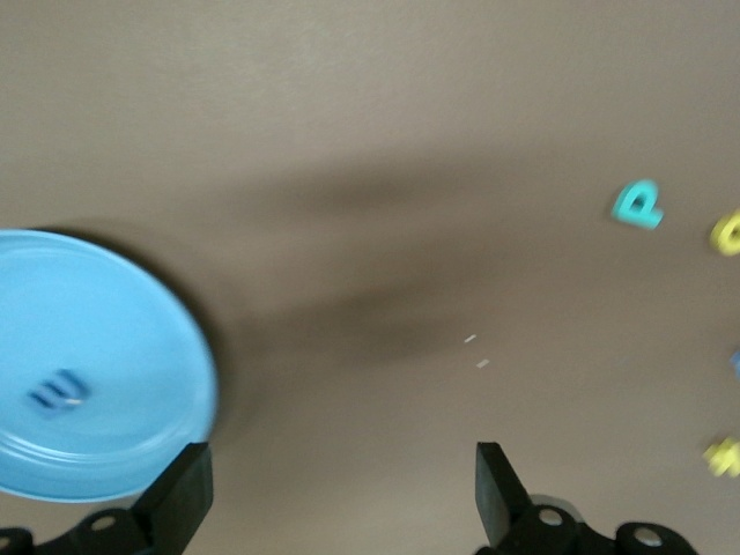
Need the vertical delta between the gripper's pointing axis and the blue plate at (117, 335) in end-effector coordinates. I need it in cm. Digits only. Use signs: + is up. 1.6
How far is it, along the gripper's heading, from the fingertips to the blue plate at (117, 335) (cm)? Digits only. 13.1
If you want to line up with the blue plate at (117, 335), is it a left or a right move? left
